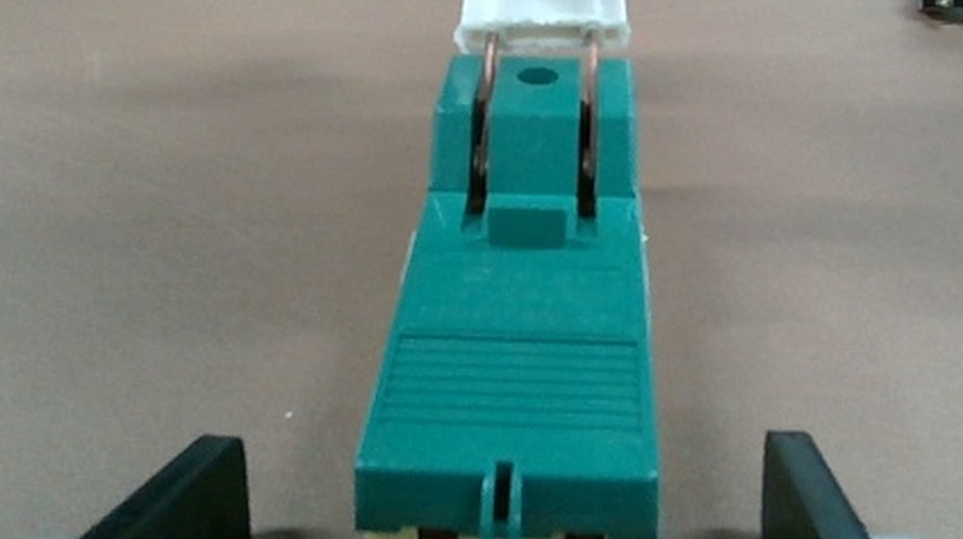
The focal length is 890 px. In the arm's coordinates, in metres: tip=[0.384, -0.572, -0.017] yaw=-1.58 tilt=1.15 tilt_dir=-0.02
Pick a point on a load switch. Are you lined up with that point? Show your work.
Load switch: at (508, 369)
Where the gripper would land if it went straight down: (500, 481)
Offset right in the image ≈ 0.003 m
Offset up in the image ≈ -0.012 m, after correcting for the viewing angle (in raw pixels, the point is above the landing spot)
Image right, in the arm's axes = (cos(yaw), sin(yaw)) = (cos(-1.58), sin(-1.58)) = (-0.009, -1.000)
Image up, in the arm's axes = (-sin(yaw), cos(yaw)) = (1.000, -0.009)
Move = offset right × image right + offset up × image up = 0.003 × (-0.009, -1.000) + (-0.012) × (1.000, -0.009) = (-0.012, -0.003) m
New position = tip + move = (0.384, -0.572) + (-0.012, -0.003) = (0.372, -0.575) m
Length of the move = √((-0.012)² + (-0.003)²) = 0.012 m
Lined up (within 0.02 m)? 0.012 < 0.02, so yes
